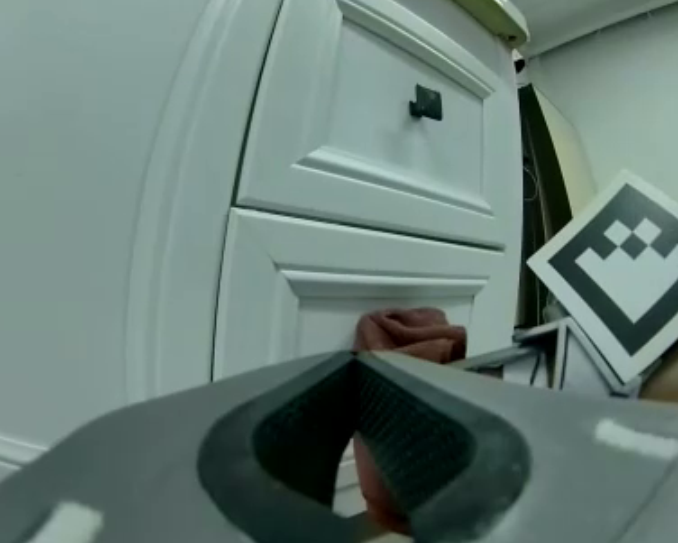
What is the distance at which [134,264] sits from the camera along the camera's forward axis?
0.135 m

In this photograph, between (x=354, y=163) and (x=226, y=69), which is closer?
(x=226, y=69)

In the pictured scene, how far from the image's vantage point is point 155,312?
0.463 feet

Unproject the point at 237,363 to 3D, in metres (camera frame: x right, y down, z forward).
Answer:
(-0.063, 0.058, 0.165)

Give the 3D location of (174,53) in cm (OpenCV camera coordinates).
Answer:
(-10.9, -13.3, 12.2)

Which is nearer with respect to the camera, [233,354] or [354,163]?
[233,354]

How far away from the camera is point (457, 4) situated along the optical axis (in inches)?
9.05

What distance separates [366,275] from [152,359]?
0.150 meters

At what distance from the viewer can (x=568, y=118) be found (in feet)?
5.802

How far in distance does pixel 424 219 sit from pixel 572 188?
191.5cm

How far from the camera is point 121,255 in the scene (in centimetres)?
13.2

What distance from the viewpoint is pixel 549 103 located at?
1.489 m

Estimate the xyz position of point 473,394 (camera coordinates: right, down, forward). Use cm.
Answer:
(4.0, 3.8, 7.6)

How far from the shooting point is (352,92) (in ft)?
0.592

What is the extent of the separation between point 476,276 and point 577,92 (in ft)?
9.706

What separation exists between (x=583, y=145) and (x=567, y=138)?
45.4cm

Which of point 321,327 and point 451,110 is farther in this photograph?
point 451,110

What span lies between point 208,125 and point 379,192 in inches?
5.05

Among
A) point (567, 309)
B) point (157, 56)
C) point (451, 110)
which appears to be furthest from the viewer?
point (451, 110)

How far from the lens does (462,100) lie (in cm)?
23.9

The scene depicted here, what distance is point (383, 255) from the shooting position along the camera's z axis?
0.671 feet

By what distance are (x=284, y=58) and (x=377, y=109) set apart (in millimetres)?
86

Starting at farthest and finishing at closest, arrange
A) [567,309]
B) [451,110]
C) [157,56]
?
[451,110], [157,56], [567,309]
